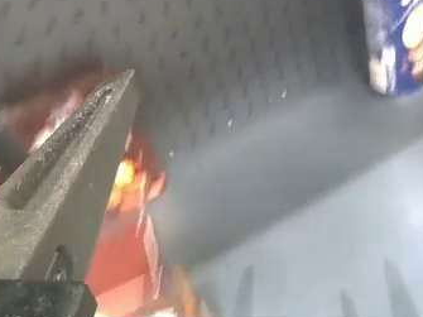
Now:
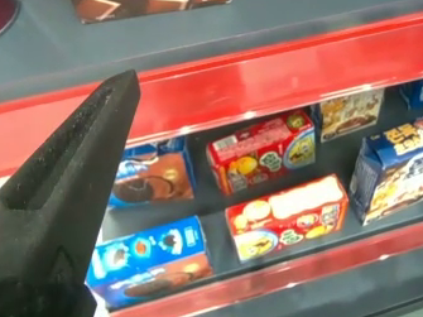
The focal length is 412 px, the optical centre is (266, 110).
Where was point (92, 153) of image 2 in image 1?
on the gripper
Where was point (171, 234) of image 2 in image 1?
out of view
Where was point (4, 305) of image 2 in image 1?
on the gripper
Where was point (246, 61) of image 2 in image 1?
out of view
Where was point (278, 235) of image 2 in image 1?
out of view
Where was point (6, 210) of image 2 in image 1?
on the gripper
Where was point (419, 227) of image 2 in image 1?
out of view
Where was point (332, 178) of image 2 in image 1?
out of view
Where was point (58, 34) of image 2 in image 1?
out of view
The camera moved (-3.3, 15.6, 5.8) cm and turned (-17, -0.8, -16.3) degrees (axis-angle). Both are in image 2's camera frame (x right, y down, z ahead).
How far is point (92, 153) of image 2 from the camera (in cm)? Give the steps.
Match in image 1: it moves with the camera, so can't triangulate
Depth ≈ 9.1 cm
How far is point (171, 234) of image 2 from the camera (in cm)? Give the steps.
Match in image 1: out of view, so can't triangulate
Depth ≈ 52.7 cm
